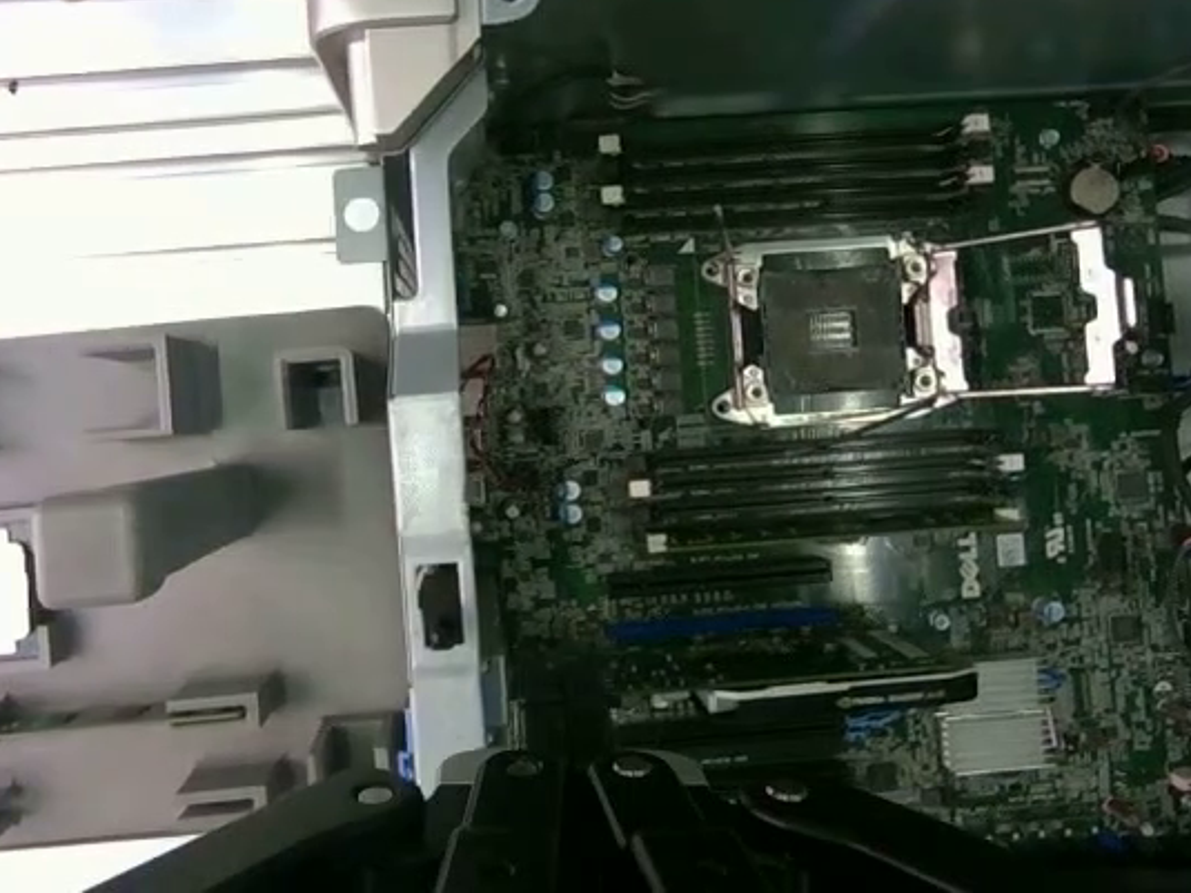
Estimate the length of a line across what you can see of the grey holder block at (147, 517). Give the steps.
Actual size ≈ 2.8 cm
Edge pixels: (141, 481), (160, 584)
Size in pixels = √((160 − 141)² + (584 − 481)²) = 105 px
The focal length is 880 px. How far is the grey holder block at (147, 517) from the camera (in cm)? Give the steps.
Depth = focal length × actual size ÷ size in pixels = 880 × 2.8 ÷ 105 = 23.5 cm
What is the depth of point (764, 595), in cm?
35.6
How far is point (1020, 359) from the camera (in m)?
0.363
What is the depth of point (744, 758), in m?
0.351
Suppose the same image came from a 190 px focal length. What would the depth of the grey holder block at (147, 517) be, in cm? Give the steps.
Depth = focal length × actual size ÷ size in pixels = 190 × 2.8 ÷ 105 = 5.1 cm
